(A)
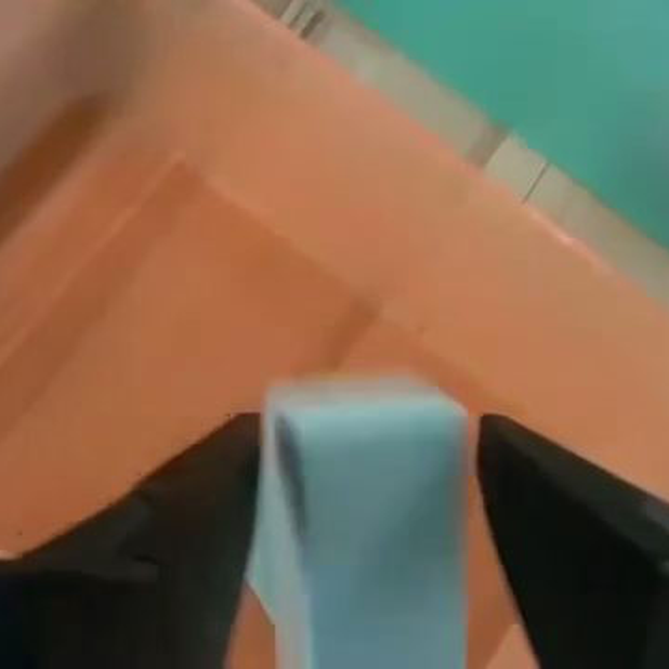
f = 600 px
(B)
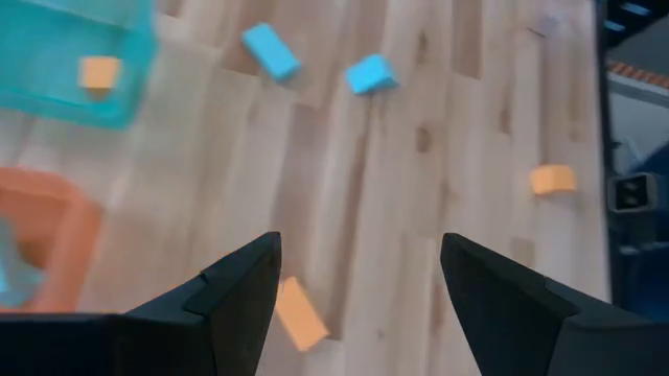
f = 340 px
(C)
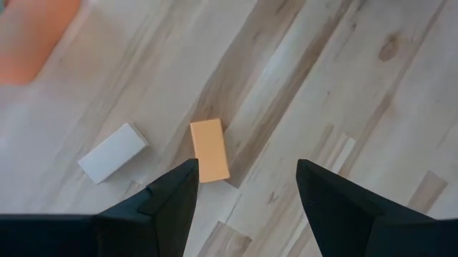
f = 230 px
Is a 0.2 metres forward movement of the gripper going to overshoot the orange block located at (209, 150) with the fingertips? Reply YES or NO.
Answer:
YES
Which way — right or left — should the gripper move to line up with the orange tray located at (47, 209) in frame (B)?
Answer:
left
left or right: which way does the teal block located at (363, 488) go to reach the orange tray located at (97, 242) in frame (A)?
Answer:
left
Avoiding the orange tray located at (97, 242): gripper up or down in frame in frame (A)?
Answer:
down
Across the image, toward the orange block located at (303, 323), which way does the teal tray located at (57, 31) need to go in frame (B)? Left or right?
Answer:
right
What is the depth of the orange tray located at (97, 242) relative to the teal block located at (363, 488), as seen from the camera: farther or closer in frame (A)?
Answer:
farther
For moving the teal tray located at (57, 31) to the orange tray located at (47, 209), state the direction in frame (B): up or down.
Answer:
down
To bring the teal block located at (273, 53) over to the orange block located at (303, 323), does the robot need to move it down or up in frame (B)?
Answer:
down
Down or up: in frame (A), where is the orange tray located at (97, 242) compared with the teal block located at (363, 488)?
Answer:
up
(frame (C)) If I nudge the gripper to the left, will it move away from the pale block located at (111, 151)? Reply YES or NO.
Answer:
NO
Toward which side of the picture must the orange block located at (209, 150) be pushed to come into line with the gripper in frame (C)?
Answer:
right
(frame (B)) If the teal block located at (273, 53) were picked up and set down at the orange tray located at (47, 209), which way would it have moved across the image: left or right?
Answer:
left
